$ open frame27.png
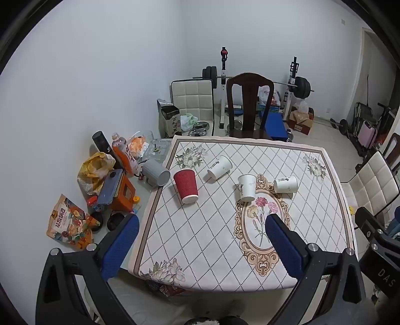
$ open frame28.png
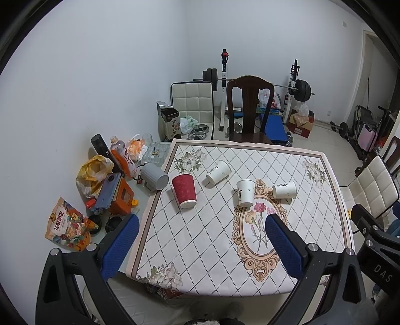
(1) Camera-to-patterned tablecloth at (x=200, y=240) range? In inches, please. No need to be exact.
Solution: I'd estimate 20 in.
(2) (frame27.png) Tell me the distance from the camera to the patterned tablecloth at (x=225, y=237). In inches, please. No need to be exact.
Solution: It's about 19 in away.
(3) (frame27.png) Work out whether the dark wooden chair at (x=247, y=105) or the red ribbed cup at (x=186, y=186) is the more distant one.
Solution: That would be the dark wooden chair.
